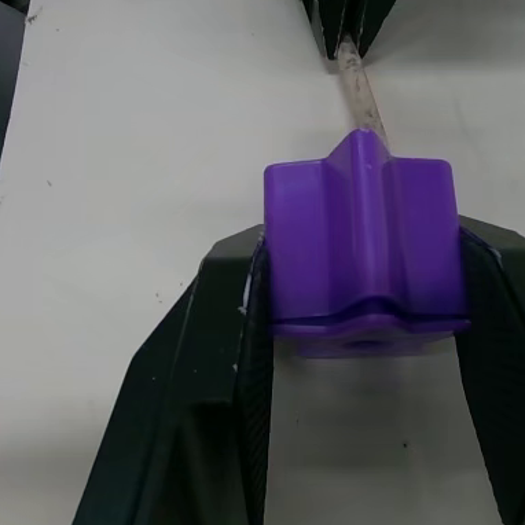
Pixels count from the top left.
For the small purple plastic cube, the width is 3 centimeters.
Along the camera's viewing axis, the small purple plastic cube is 8 centimeters out.
